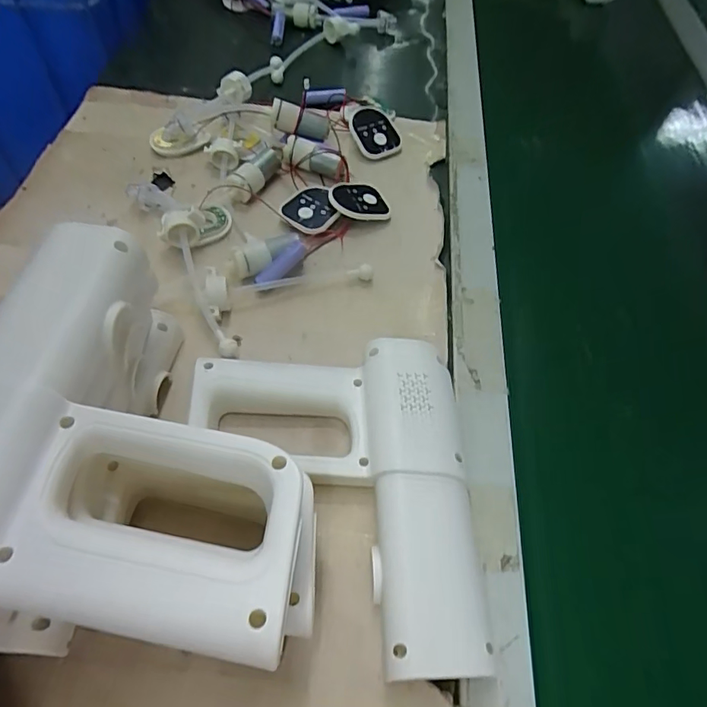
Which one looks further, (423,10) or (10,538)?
(423,10)

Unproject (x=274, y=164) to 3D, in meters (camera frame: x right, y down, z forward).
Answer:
(-0.076, -0.182, 0.482)

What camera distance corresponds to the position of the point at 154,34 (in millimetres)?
609

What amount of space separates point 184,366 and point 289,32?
0.518 meters

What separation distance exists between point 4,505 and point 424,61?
0.629 metres

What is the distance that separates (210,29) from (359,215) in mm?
389

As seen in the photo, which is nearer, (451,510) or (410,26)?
(451,510)

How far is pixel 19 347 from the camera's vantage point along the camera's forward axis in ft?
0.777

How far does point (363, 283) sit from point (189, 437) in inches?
9.37

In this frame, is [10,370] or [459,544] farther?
[459,544]

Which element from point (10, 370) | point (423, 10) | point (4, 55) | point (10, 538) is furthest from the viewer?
point (423, 10)

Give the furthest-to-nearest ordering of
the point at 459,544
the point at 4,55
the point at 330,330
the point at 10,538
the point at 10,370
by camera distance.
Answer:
1. the point at 4,55
2. the point at 330,330
3. the point at 459,544
4. the point at 10,370
5. the point at 10,538

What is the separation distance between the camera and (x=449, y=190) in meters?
0.491

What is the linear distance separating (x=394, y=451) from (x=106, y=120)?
1.531 ft

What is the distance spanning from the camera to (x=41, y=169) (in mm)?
479

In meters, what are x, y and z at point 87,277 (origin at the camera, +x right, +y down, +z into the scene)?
(-0.142, -0.041, 0.268)

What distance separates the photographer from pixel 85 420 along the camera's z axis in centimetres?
23.2

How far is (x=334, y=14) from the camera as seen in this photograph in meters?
0.588

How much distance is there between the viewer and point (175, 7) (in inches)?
25.79

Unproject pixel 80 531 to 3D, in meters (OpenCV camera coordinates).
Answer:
(-0.112, 0.073, 0.205)

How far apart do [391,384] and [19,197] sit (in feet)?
1.286

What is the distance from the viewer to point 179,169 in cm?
48.0

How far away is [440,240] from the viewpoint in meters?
0.450
